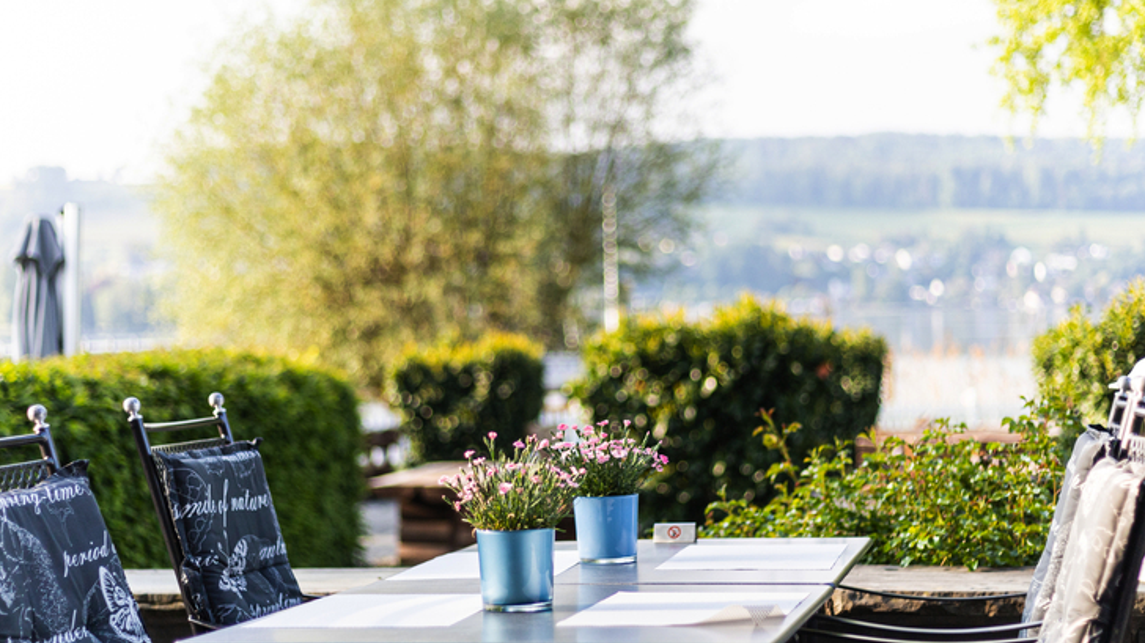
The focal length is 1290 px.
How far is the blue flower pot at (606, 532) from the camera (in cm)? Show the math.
Edge pixels: (605, 496), (605, 564)
Physical size ≈ 14.9 cm
Size in the image = 564 - 496 = 68 px
Depth = focal length · physical size / size in the image = 1290 · 14.9 / 68 = 282.7 cm
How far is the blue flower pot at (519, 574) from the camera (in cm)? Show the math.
Edge pixels: (513, 530), (513, 611)
Physical size ≈ 14.2 cm
Size in the image = 611 - 530 = 81 px
Depth = focal length · physical size / size in the image = 1290 · 14.2 / 81 = 226.1 cm
